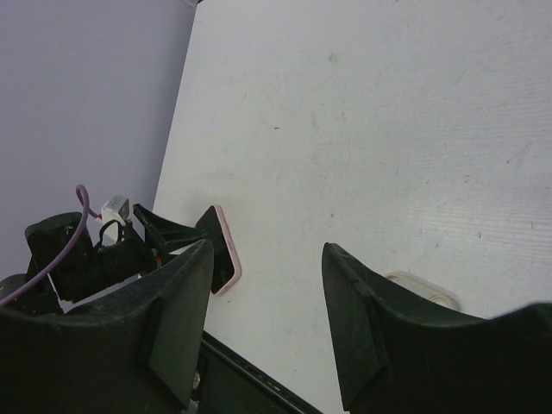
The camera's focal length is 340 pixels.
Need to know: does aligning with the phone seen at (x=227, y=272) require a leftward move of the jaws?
yes

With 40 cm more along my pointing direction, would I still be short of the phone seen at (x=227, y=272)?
no

